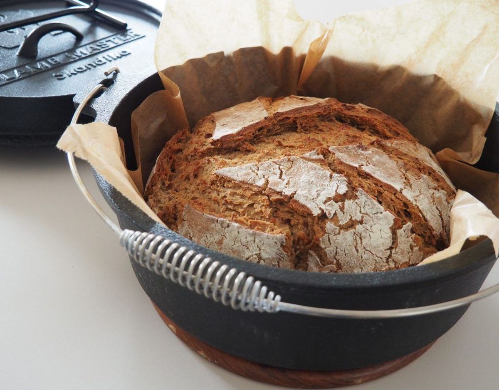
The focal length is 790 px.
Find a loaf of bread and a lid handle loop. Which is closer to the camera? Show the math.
Loaf of bread: at (305, 188), depth ≈ 56.1 cm
Lid handle loop: at (40, 33), depth ≈ 72.8 cm
Compare the depths: 56.1 < 72.8
Answer: loaf of bread
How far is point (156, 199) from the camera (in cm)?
59.0
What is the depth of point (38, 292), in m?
0.613
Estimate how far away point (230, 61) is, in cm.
65.8
